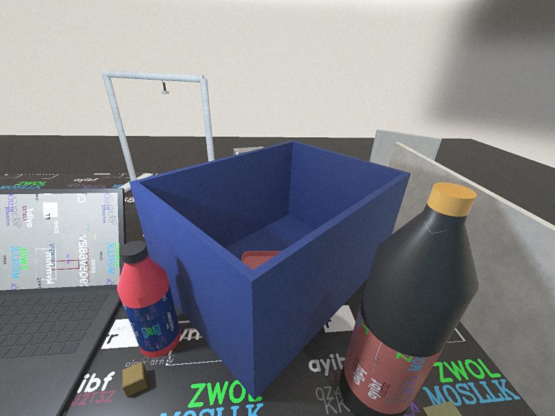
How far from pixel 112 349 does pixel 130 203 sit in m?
0.501

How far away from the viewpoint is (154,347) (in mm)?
377

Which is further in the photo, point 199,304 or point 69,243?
point 69,243

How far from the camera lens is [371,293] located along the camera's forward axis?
0.848ft

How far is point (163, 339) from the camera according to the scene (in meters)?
0.378

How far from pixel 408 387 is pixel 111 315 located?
17.86 inches

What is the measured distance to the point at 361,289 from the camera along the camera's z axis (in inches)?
20.52

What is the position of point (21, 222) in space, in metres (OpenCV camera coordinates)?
(-0.464, 0.026, 0.466)

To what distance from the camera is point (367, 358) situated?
0.923ft

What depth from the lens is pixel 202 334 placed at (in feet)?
1.354

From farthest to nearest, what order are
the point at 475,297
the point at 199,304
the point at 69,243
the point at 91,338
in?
the point at 475,297, the point at 69,243, the point at 91,338, the point at 199,304

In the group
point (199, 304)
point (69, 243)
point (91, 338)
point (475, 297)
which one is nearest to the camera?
point (199, 304)

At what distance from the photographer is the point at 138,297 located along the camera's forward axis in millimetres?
326

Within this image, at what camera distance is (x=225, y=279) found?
276 mm

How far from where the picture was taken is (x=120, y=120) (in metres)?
0.801

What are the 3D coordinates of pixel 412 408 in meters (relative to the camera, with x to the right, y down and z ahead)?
(0.180, 0.267, 0.343)

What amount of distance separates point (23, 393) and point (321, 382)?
39.4 cm

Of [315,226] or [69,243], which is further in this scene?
[315,226]

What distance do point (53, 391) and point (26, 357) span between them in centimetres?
8.4

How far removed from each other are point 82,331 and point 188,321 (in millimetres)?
160

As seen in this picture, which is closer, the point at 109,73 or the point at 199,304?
the point at 199,304

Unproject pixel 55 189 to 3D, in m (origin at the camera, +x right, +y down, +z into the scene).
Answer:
(-0.408, -0.034, 0.472)

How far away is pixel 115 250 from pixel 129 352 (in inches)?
7.27
